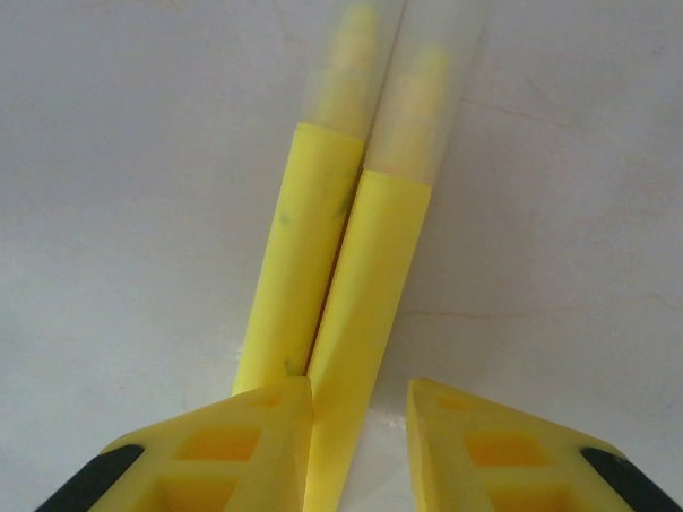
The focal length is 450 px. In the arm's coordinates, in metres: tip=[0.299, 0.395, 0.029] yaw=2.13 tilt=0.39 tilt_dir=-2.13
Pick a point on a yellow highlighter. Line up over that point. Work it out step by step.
Yellow highlighter: at (444, 15)
Where the gripper would land: (360, 399)
Offset right in the picture ≈ 0.016 m
Offset up in the picture ≈ 0.080 m
Picture right, in the arm's axes = (cos(yaw), sin(yaw)) = (cos(2.13), sin(2.13)) = (-0.531, 0.848)
Picture up, in the arm's axes = (-sin(yaw), cos(yaw)) = (-0.848, -0.531)
Move = offset right · picture right + offset up · picture up = 0.016 · (-0.531, 0.848) + 0.080 · (-0.848, -0.531) = (-0.076, -0.029) m
Target = tip + move = (0.299, 0.395) + (-0.076, -0.029) = (0.223, 0.366) m
Length of the move = √((-0.076)² + (-0.029)²) = 0.081 m
Lined up already (within 0.02 m)? 0.081 ≥ 0.02, so no
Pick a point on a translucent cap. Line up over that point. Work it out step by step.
Translucent cap: at (347, 77)
Where the gripper would land: (360, 399)
Offset right in the picture ≈ -0.005 m
Offset up in the picture ≈ 0.068 m
Picture right, in the arm's axes = (cos(yaw), sin(yaw)) = (cos(2.13), sin(2.13)) = (-0.531, 0.848)
Picture up, in the arm's axes = (-sin(yaw), cos(yaw)) = (-0.848, -0.531)
Move = offset right · picture right + offset up · picture up = -0.005 · (-0.531, 0.848) + 0.068 · (-0.848, -0.531) = (-0.055, -0.040) m
Target = tip + move = (0.299, 0.395) + (-0.055, -0.040) = (0.244, 0.355) m
Length of the move = √((-0.055)² + (-0.040)²) = 0.068 m
Lined up already (within 0.02 m)? 0.068 ≥ 0.02, so no
